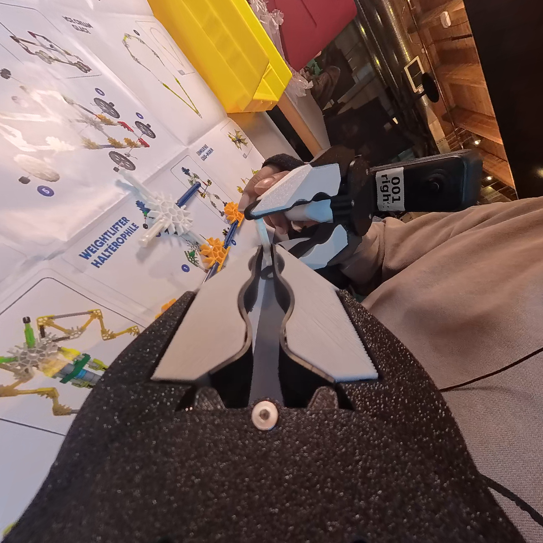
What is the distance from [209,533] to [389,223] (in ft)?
1.404

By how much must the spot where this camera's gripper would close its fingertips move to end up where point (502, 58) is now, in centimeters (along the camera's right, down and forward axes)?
(280.7, -257.3, 261.4)

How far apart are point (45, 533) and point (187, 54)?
0.494m

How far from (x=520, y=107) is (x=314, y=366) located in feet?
15.568

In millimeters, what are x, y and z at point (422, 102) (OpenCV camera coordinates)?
(3103, -3481, 4694)

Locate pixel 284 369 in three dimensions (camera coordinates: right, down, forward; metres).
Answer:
(0.005, 0.033, 0.078)

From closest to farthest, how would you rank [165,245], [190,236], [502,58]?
[165,245] → [190,236] → [502,58]

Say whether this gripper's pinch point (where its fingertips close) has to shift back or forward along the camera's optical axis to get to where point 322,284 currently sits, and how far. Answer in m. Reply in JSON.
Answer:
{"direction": "back", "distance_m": 0.052}

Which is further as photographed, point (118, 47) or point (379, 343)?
point (118, 47)

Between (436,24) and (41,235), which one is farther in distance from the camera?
(436,24)

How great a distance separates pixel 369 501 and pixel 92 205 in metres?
0.188

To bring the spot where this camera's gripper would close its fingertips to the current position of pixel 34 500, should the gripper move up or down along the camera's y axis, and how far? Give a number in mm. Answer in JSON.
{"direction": "down", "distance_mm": 59}

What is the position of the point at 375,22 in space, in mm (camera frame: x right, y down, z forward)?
(1886, -4537, 4146)

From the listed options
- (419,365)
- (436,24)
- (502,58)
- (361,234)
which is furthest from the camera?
(436,24)

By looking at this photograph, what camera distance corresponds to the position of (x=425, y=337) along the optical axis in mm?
243

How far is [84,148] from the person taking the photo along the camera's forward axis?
159 mm

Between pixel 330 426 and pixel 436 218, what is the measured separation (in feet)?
1.295

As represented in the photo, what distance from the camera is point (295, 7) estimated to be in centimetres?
72.2

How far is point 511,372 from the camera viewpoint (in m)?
0.182

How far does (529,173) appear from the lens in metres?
3.314

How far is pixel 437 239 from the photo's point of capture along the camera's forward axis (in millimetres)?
320

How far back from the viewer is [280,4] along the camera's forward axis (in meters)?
0.721

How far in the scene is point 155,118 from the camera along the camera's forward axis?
0.231 metres

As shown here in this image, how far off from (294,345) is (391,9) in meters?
6.717

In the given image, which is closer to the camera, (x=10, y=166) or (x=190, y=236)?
(x=10, y=166)

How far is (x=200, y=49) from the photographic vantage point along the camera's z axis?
1.110ft

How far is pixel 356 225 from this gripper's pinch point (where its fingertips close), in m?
0.104
